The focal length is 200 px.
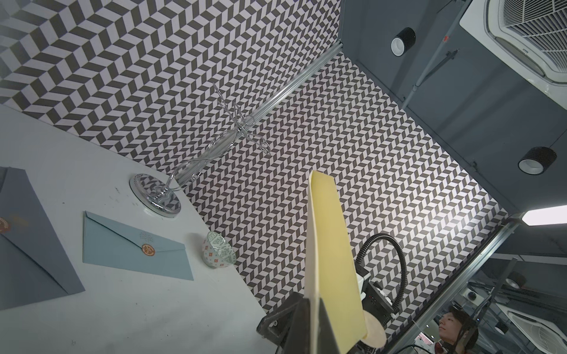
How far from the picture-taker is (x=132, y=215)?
0.46 meters

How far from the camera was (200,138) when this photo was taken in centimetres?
78.9

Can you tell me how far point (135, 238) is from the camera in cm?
41.8

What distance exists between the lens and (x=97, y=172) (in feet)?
1.51

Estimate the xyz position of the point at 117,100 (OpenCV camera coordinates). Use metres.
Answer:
(-0.467, -0.216, 0.505)

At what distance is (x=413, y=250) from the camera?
0.76 m

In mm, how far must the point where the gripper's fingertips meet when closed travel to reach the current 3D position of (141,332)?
361

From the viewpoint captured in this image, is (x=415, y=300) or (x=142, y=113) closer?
(x=142, y=113)

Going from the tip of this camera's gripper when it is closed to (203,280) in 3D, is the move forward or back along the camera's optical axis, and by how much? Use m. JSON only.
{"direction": "forward", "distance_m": 0.419}

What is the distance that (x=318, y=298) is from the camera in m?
0.09

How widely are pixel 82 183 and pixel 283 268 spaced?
1.988ft

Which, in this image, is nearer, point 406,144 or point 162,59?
point 162,59

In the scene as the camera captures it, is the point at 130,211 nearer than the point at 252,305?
Yes

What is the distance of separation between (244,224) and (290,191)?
232 mm

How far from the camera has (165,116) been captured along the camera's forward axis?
2.047 feet

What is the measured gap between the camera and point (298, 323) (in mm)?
73

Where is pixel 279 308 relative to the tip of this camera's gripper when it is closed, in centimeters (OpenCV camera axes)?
(-3.2, 10.9, 19.1)

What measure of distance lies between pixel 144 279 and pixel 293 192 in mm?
553

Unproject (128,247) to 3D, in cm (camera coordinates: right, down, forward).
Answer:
(-34.1, 10.5, 39.0)

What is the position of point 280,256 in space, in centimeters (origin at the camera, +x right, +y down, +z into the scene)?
(-8.0, 24.5, 78.3)

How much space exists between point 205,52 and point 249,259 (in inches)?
26.51

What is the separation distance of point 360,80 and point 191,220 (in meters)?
0.91

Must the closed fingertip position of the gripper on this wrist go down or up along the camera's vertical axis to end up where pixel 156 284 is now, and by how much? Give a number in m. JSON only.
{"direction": "down", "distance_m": 0.124}

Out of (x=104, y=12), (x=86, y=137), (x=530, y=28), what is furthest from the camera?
(x=530, y=28)

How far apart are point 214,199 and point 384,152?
752 millimetres

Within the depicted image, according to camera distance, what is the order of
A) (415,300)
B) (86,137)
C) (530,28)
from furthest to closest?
(530,28) > (415,300) > (86,137)

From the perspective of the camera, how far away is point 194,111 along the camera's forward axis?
0.68 meters
